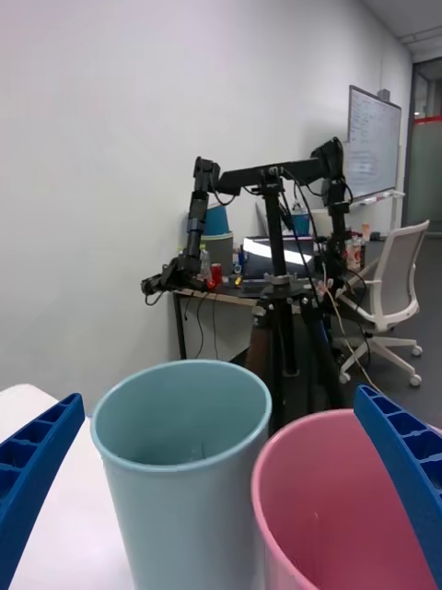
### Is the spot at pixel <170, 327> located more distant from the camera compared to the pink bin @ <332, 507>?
yes

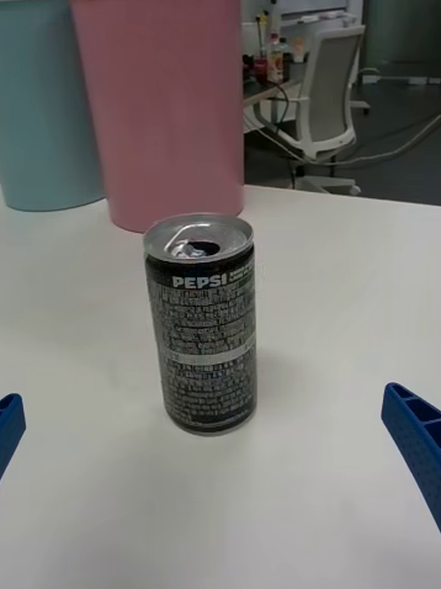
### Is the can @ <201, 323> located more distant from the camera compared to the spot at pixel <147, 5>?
no

